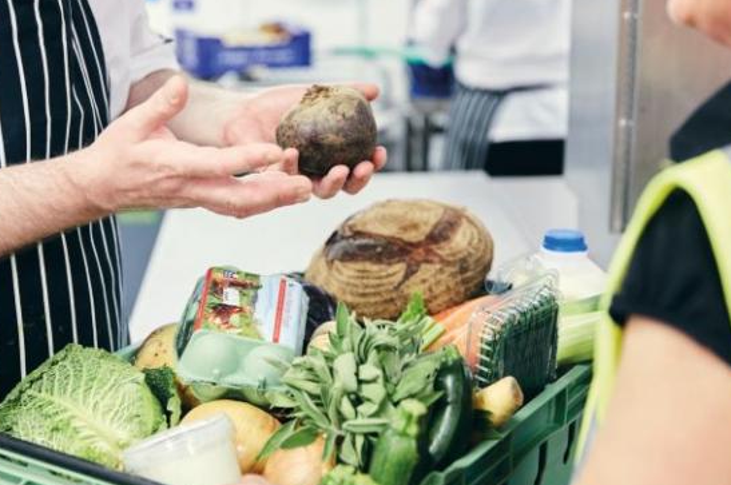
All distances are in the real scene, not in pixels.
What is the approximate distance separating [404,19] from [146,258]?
290 cm

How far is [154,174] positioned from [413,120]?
387cm

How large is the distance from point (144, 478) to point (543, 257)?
22.5 inches

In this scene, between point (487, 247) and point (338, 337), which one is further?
point (487, 247)

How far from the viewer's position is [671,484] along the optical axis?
59cm

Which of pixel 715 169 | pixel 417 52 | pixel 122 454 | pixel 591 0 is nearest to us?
pixel 715 169

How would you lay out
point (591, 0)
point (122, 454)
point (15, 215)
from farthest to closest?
1. point (591, 0)
2. point (15, 215)
3. point (122, 454)

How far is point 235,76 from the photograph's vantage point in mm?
4843

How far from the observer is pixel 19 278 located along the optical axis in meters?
1.20

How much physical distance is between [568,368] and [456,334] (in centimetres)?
13

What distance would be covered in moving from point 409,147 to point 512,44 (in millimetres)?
1589

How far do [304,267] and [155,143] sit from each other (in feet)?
3.00

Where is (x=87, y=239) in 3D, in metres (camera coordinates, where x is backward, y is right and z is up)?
(-1.32, -0.36, 0.00)

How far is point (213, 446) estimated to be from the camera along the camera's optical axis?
2.71 feet

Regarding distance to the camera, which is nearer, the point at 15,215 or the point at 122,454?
the point at 122,454

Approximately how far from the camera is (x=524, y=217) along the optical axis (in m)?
2.25

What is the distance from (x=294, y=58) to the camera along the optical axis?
15.4 feet

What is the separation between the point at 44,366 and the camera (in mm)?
983

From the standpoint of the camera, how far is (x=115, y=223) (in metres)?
1.49

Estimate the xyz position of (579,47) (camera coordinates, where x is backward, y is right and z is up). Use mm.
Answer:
(-1988, 419, 382)

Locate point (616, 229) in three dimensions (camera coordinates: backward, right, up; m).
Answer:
(-1.79, 0.44, 0.02)

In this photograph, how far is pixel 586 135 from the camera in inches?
77.0

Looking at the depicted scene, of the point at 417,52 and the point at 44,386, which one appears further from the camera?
the point at 417,52
